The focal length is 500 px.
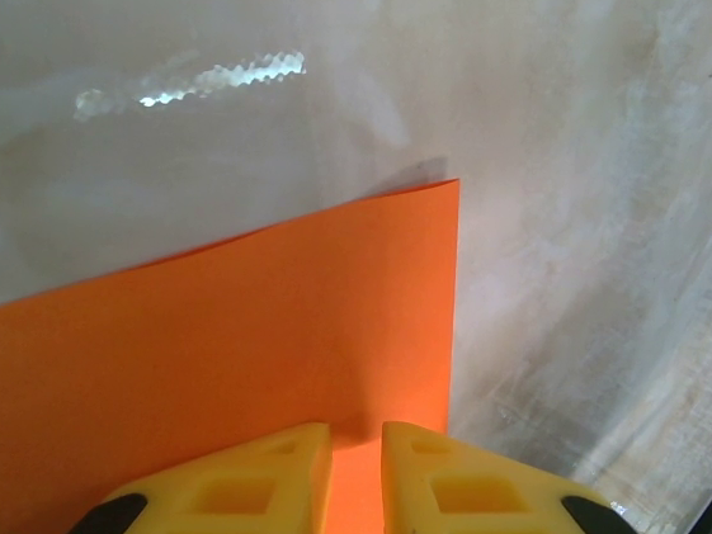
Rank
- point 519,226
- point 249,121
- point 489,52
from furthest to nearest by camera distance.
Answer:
point 519,226, point 489,52, point 249,121

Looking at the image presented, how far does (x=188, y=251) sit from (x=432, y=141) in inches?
1.76

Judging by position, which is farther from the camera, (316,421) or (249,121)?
(316,421)

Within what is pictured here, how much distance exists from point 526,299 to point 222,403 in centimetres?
7.9

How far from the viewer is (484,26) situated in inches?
3.30

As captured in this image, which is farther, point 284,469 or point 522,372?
point 522,372

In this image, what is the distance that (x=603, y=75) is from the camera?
0.368ft

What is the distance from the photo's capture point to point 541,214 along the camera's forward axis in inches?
4.51

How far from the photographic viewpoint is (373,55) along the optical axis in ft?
0.236

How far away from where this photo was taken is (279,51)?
0.063 meters

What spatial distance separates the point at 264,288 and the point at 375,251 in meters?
0.021

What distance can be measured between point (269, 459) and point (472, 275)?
0.055 m

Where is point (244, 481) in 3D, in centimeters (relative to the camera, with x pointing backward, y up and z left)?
(-7.1, -3.1, 1.6)

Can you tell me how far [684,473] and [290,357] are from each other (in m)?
0.348

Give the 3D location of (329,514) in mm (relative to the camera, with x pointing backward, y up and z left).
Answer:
(-100, -49, 5)

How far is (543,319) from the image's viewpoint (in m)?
0.131

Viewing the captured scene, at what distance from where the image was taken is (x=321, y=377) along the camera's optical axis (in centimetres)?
8.5

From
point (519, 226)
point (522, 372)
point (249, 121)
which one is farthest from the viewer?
point (522, 372)

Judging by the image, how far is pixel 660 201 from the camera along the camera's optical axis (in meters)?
0.155

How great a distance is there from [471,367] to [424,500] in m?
0.056

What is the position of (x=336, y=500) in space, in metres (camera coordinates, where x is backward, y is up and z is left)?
(-0.100, -0.047, 0.004)

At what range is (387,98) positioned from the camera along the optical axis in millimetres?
76

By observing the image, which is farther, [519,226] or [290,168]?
[519,226]
